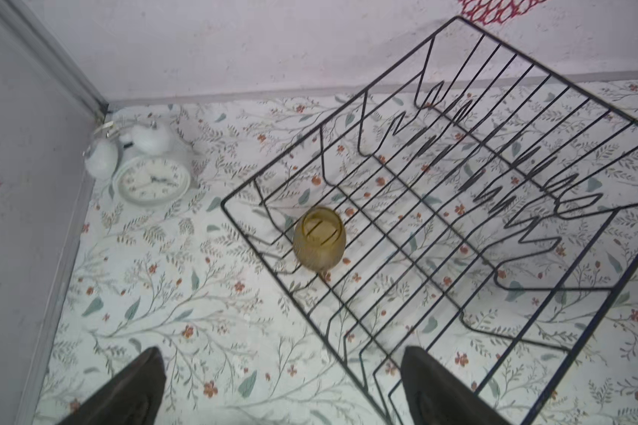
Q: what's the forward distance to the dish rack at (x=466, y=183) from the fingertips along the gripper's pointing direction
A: Roughly 314 millimetres.
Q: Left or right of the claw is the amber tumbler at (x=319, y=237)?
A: Right.
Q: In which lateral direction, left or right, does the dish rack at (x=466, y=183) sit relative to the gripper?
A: Right.
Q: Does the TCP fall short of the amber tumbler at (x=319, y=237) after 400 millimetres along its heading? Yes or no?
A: No.
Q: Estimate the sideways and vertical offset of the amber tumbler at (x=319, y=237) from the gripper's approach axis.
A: 32 millimetres right / 59 millimetres down.
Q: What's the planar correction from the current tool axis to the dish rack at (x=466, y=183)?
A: 279 millimetres right / 46 millimetres down.
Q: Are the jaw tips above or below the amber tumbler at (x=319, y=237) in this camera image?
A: Below.
